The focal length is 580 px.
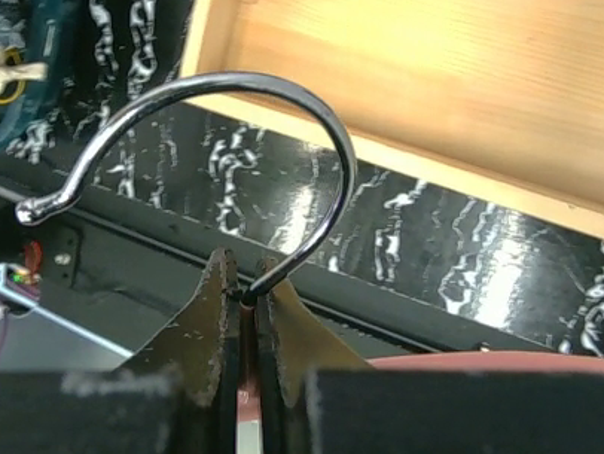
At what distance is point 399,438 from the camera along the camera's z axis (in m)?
0.033

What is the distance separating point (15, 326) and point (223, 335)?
2.281ft

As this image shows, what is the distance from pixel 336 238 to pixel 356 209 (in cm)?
3.2

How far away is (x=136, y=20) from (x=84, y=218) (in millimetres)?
219

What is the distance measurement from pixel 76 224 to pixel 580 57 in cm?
50.3

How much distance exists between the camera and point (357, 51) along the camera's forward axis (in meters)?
0.473

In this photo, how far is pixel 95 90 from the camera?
587 millimetres

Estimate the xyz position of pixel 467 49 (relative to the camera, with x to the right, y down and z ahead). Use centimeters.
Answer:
(12.5, -13.4, 44.2)

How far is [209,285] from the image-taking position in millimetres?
118

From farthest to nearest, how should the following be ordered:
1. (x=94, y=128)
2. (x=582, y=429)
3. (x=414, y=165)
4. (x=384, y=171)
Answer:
(x=94, y=128), (x=384, y=171), (x=414, y=165), (x=582, y=429)

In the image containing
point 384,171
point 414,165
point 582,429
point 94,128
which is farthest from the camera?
point 94,128

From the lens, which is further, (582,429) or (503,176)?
(503,176)

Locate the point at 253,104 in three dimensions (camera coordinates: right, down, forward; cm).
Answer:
(-4.0, -9.9, 46.7)

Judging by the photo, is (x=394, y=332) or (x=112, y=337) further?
(x=112, y=337)

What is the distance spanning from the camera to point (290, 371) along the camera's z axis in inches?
3.08

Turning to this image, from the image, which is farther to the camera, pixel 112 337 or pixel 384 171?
pixel 112 337

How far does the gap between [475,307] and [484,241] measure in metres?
0.054

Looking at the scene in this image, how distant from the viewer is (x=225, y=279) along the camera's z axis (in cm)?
12.1

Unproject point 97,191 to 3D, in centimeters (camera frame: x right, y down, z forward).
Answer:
(-22.0, -3.8, 61.1)

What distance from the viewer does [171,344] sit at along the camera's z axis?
0.287ft

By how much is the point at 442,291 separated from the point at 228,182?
0.214m

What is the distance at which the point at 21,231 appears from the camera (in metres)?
0.640

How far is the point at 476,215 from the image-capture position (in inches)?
18.41
